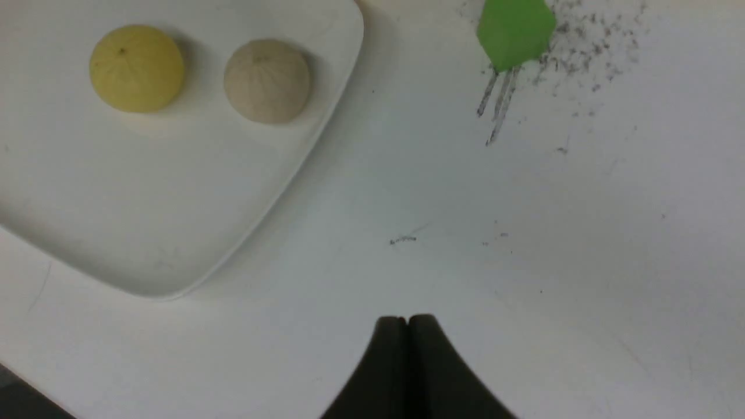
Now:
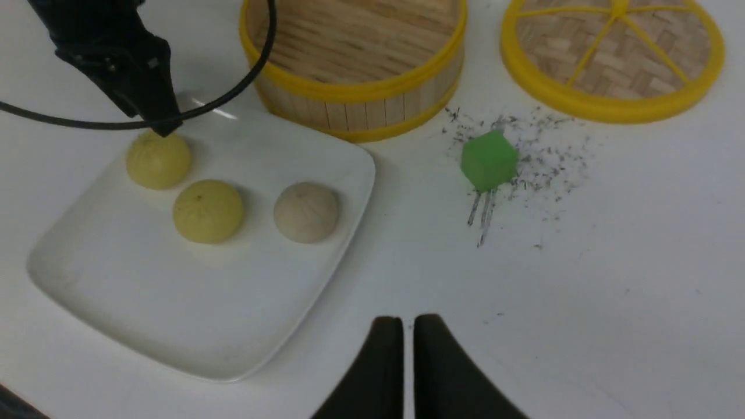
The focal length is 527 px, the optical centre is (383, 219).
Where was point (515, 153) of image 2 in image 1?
[550, 19]
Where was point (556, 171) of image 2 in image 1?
[598, 49]
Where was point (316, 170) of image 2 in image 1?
[284, 22]
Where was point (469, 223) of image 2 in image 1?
[479, 113]
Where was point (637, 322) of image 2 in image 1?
[670, 256]
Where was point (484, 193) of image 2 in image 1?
[503, 72]
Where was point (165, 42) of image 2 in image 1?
moved
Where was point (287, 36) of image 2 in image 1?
out of view
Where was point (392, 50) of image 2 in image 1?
out of view
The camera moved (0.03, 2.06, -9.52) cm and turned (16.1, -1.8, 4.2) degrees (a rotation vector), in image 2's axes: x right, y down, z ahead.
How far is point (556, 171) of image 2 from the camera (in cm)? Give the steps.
In image 1: (598, 49)
Lens distortion: small
With the camera's turn undone = (598, 49) rotated by (-16.1, 1.8, -4.2) degrees = (599, 186)
Disparity in x = 599 − 556 = 43 px
Pixels from centre = 599 − 383 = 216 px
Depth = (focal length × move right − pixels from centre × move ahead) ÷ disparity = (527 × 0.03 − 216 × (-9.52)) ÷ 43 = (15.81 − (-2056.32)) ÷ 43 = 2072.13 ÷ 43 = 48.2 cm
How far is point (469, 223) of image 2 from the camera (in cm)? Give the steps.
In image 1: (479, 113)
Lens distortion: small
With the camera's turn undone = (479, 113) rotated by (-16.1, 1.8, -4.2) degrees = (492, 255)
Disparity in y = 255 − 223 = 32 px
Pixels from centre = 255 − 219 = 36 px
Depth = (focal length × move down − pixels from centre × move ahead) ÷ disparity = (527 × 2.06 − 36 × (-9.52)) ÷ 32 = (1085.62 − (-342.72)) ÷ 32 = 1428.34 ÷ 32 = 44.6 cm
